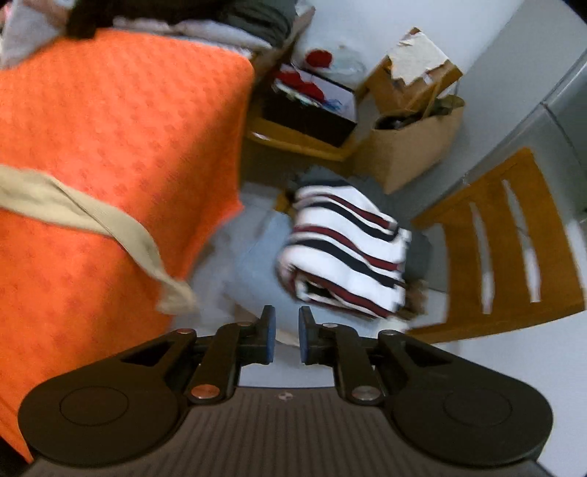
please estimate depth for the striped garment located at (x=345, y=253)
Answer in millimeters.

423 millimeters

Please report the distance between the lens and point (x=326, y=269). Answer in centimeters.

39.8 centimeters

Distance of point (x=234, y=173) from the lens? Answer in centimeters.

55.1 centimeters

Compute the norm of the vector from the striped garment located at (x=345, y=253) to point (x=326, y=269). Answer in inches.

1.9 inches

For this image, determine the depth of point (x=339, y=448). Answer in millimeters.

39 millimeters

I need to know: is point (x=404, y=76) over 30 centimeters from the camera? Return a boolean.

true

